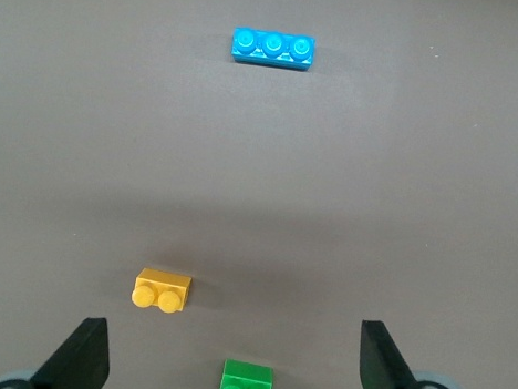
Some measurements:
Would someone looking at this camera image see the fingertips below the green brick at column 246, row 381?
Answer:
No.
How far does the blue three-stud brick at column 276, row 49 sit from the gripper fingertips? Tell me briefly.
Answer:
My estimate: 0.379 m.
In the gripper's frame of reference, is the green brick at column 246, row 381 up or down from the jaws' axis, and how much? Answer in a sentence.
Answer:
It's 0.235 m down.
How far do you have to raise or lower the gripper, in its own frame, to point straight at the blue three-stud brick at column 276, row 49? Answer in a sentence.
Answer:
The gripper should go 0.168 m up.
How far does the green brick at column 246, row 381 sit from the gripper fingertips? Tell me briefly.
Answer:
My estimate: 0.419 m.
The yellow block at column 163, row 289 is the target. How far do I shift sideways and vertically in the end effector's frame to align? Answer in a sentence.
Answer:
Shift 0.111 m left and 0.116 m down.
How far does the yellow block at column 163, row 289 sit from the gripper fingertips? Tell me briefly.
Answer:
My estimate: 0.380 m.
